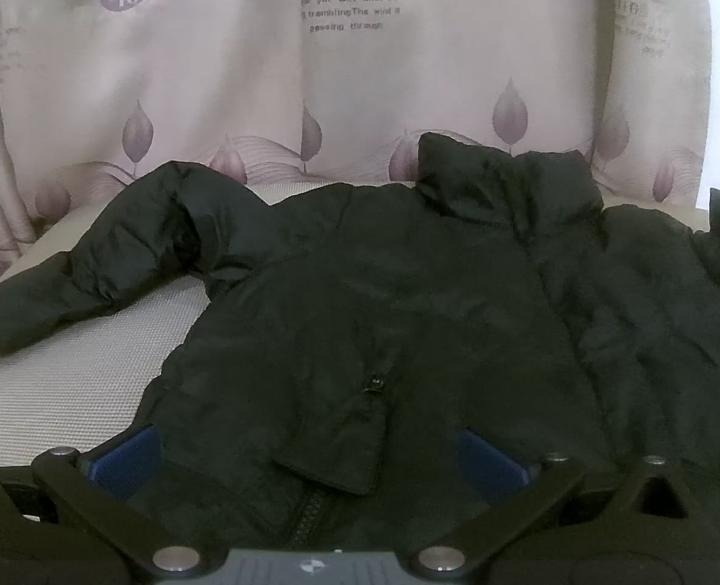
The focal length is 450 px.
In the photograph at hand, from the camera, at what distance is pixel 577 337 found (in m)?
0.31

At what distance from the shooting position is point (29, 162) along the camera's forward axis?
1.657 feet

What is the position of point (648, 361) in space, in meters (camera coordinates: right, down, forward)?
(0.212, 0.045, 0.281)

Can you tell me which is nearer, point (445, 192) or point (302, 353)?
point (302, 353)

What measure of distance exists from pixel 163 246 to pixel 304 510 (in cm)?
26.0

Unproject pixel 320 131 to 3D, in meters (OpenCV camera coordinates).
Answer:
(-0.048, -0.213, 0.571)

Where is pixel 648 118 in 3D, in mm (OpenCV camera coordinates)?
(450, -273, 561)

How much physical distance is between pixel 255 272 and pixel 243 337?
76mm

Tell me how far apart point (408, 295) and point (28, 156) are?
1.844ft

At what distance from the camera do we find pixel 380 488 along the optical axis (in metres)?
0.21

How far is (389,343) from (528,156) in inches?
13.93

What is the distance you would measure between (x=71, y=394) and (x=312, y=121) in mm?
438

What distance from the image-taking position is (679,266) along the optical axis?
0.37 meters

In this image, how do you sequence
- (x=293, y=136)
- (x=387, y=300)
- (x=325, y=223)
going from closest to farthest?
(x=387, y=300)
(x=325, y=223)
(x=293, y=136)

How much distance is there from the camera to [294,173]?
2.028ft

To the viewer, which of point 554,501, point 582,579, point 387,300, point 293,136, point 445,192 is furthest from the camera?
point 293,136

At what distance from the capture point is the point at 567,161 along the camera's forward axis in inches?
20.40

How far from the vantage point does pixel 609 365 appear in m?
0.28

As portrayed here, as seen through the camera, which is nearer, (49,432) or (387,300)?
(49,432)

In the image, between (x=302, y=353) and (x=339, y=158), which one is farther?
(x=339, y=158)

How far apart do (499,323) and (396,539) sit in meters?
0.19

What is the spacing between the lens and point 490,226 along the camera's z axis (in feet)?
1.54

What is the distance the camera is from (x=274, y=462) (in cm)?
21.2
